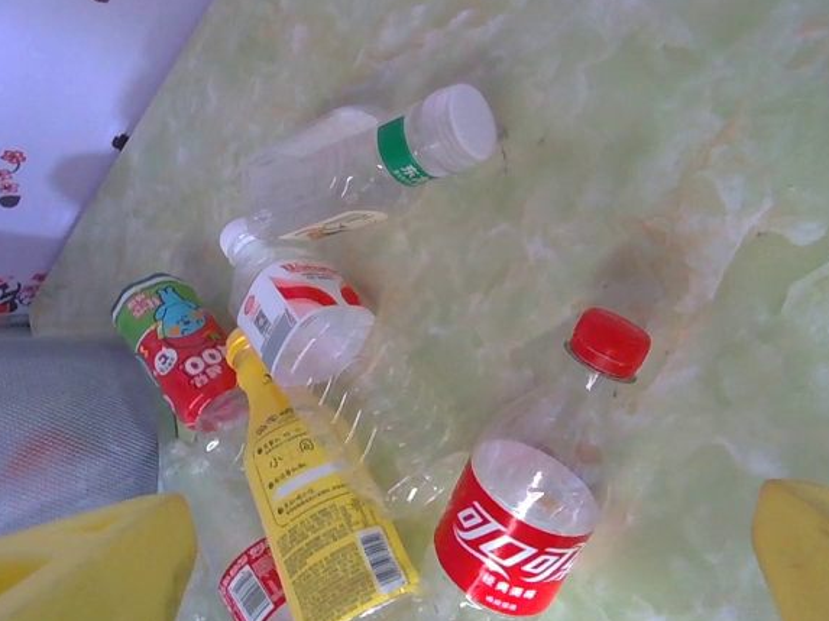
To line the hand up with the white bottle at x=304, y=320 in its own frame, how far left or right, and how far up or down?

Left by 8.9 cm, down by 7.3 cm

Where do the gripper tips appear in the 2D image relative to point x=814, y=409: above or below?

Below

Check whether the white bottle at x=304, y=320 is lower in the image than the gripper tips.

No

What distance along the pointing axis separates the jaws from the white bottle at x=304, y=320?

21.0 cm

